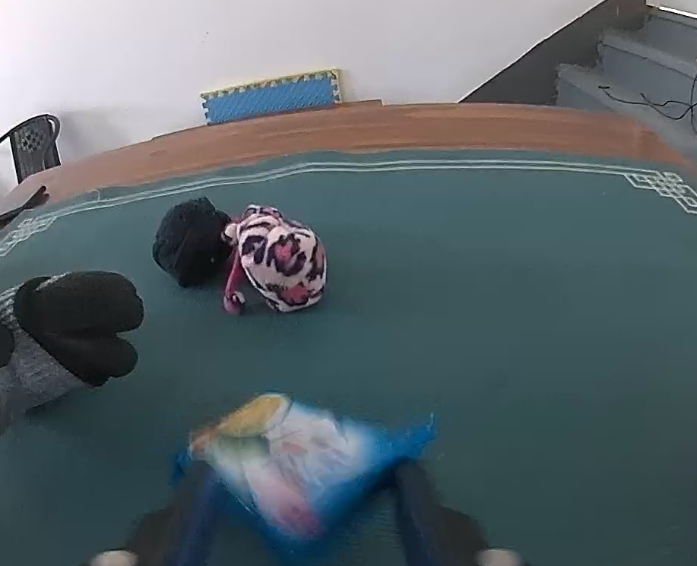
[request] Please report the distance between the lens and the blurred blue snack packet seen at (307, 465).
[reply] Around 10.8 centimeters.
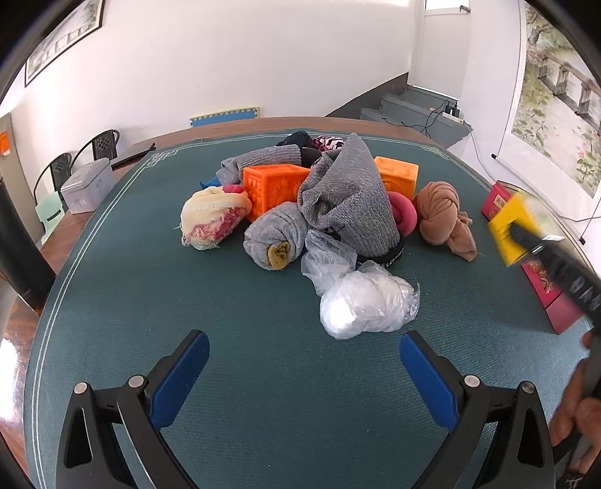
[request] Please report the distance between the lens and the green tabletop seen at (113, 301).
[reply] Around 15.7 centimeters.
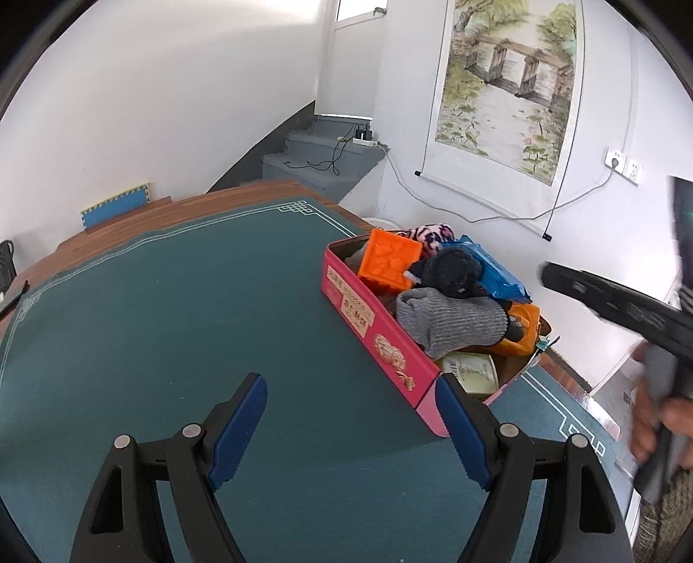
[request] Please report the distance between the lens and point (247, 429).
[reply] Around 8.4 centimeters.
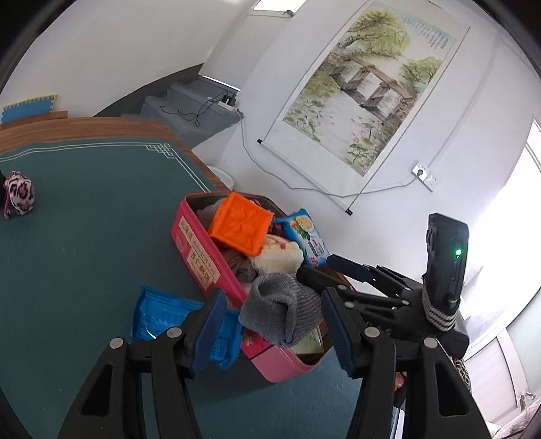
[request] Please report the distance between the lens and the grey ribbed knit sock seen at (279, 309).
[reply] Around 14.4 centimeters.
